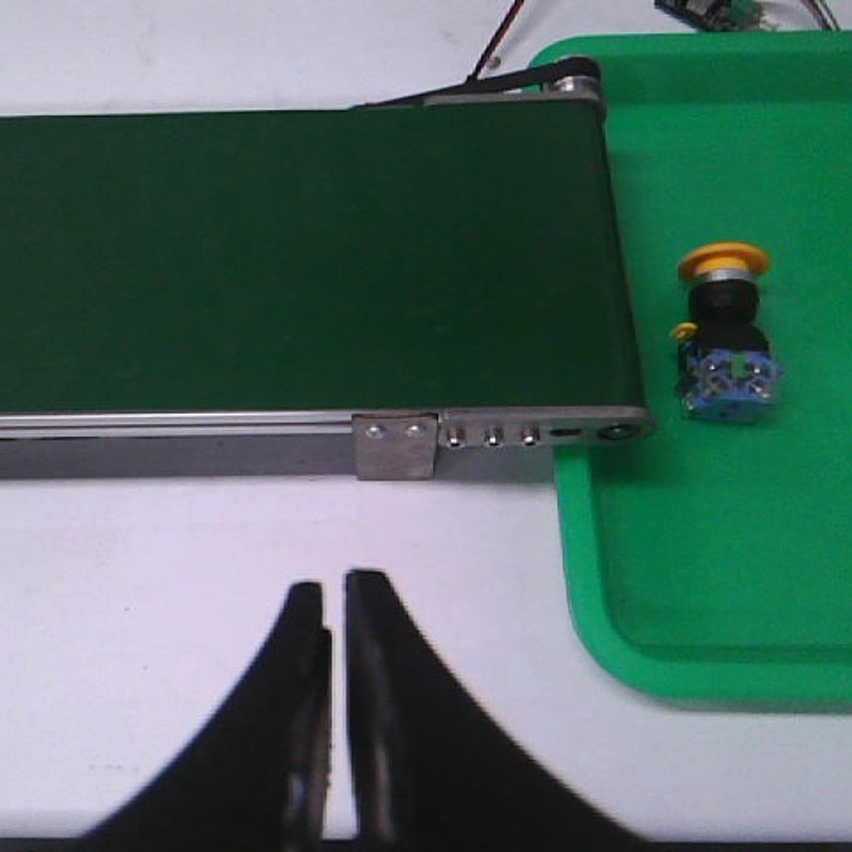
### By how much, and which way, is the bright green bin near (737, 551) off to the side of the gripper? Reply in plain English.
To be in line with the bright green bin near (737, 551), the fingertips should slide 6.4 in to the right.

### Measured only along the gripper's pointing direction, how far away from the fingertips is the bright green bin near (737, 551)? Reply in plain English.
The bright green bin near (737, 551) lies ahead of the gripper tips, along the gripper axis, by 8.8 in.

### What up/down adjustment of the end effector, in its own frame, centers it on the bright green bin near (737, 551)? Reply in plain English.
In the gripper's own frame, the vertical correction needed to align with the bright green bin near (737, 551) is 4.5 in down.

